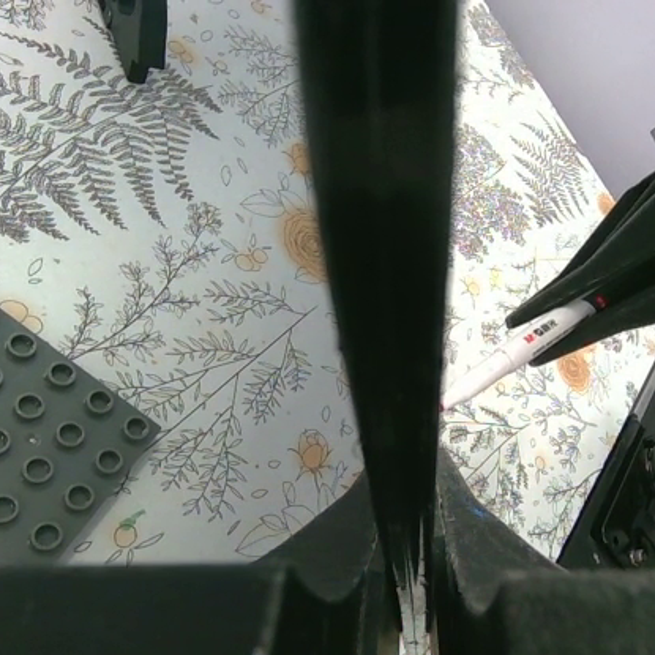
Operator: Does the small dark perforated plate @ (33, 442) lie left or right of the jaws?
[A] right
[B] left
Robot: B
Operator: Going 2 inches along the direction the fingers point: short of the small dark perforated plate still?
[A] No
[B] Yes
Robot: A
